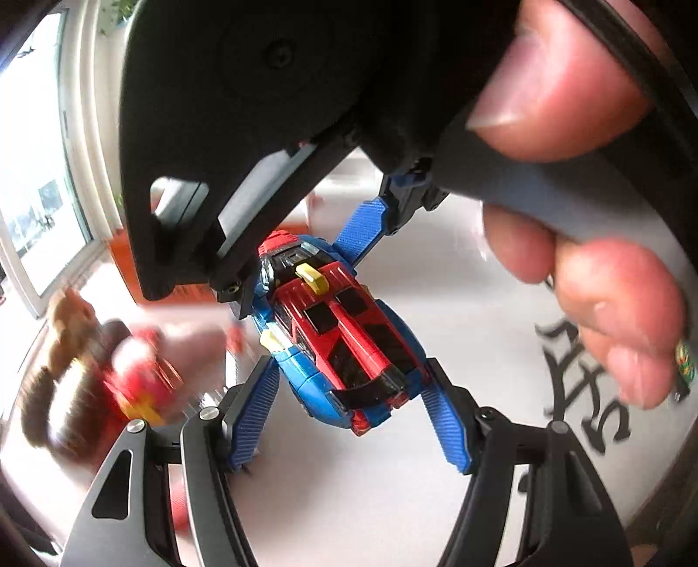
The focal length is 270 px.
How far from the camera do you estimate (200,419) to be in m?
0.074

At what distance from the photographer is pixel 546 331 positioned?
9.53 inches

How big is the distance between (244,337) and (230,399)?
0.163 m

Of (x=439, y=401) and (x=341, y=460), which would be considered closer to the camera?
(x=439, y=401)

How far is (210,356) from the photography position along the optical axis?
226mm

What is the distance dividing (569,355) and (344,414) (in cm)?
28.1

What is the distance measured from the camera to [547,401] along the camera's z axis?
17.8 centimetres

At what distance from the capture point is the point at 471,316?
26.5 centimetres

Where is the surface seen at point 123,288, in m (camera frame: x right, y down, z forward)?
(-0.334, 0.002, 0.300)

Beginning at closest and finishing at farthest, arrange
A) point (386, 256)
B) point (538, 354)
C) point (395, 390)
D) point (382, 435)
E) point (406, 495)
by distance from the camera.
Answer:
point (395, 390)
point (406, 495)
point (382, 435)
point (538, 354)
point (386, 256)

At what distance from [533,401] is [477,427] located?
17.4 centimetres

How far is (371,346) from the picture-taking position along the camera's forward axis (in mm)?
100

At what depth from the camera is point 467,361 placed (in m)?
0.222

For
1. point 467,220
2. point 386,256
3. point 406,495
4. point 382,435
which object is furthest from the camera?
point 467,220

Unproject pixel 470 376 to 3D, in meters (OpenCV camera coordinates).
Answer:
(0.111, 0.079, 0.209)

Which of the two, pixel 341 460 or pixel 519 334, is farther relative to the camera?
pixel 519 334

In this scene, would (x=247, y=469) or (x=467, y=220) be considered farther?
(x=467, y=220)

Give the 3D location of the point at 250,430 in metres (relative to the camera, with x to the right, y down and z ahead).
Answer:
(-0.035, 0.052, 0.083)

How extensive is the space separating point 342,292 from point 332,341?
2.4cm

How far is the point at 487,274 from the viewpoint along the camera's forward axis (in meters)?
0.323

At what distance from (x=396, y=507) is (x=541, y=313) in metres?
0.271

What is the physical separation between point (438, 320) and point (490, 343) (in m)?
0.061

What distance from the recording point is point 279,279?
0.121m
